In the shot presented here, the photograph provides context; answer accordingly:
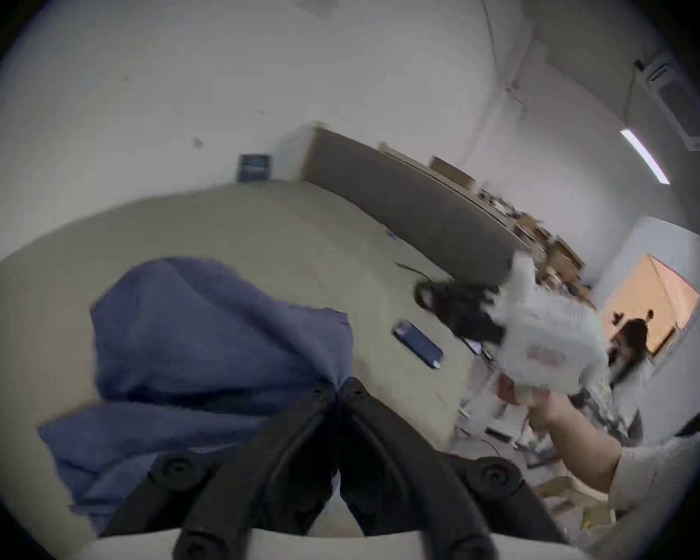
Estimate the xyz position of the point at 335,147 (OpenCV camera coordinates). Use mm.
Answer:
(-61, -625, 955)

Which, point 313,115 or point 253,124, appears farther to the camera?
point 313,115

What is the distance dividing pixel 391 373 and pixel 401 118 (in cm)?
193.4

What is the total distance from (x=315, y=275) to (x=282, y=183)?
0.66 m

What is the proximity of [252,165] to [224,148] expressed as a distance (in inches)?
7.71

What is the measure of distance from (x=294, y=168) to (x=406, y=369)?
1132 millimetres

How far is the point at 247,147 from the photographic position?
34.20 inches

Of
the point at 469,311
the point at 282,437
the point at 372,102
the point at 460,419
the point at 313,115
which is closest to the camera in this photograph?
the point at 282,437

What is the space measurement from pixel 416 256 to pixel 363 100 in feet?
3.65

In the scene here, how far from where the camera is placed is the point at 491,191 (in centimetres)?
383.1

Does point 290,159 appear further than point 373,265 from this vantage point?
Yes

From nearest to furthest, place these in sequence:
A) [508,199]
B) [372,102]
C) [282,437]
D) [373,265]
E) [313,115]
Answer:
[282,437], [373,265], [313,115], [372,102], [508,199]

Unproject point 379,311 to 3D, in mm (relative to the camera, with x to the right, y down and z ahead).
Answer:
(78, 82, 593)

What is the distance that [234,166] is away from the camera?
2.897 ft

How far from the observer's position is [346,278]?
2.069 feet

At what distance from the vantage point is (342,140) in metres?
0.93

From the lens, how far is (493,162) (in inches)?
138.14

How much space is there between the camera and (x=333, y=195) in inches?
40.53

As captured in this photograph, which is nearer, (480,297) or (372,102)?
(480,297)

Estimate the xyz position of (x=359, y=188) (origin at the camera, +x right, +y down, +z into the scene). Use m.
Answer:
(0.042, -0.404, 0.954)

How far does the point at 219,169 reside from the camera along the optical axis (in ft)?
2.73

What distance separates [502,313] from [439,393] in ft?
1.23

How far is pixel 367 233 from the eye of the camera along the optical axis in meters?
0.87
